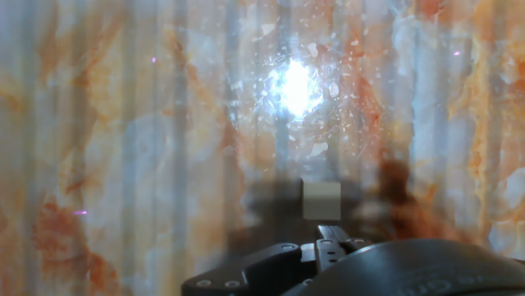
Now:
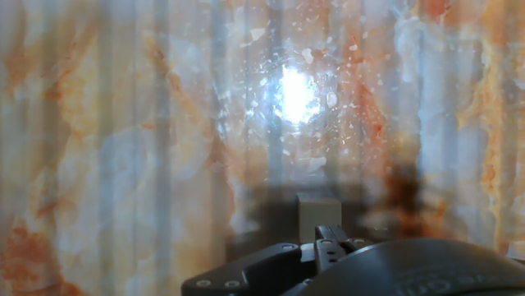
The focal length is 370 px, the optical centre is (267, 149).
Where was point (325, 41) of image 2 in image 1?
[329, 36]
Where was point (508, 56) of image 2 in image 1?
[495, 53]
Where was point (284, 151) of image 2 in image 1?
[290, 137]
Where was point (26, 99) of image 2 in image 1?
[57, 86]
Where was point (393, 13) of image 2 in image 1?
[391, 12]
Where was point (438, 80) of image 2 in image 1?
[431, 74]
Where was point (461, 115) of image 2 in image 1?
[451, 106]
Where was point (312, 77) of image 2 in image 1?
[316, 70]
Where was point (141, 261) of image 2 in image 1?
[160, 234]
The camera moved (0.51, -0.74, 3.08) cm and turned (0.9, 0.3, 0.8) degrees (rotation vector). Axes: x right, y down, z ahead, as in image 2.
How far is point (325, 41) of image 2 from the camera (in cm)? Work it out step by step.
In image 1: (329, 36)
Lens distortion: small
Corrected for the turn = (329, 36) rotated by (-0.9, -0.3, -0.8) degrees = (325, 42)
Parallax in y = 42 - 41 = 1 px, too small to triangulate
Depth ≈ 29.2 cm
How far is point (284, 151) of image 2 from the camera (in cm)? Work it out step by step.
In image 1: (290, 137)
Lens distortion: small
Corrected for the turn = (290, 137) rotated by (-0.9, -0.3, -0.8) degrees = (288, 143)
Parallax in y = 143 - 151 = -8 px, too small to triangulate
Depth ≈ 29.5 cm
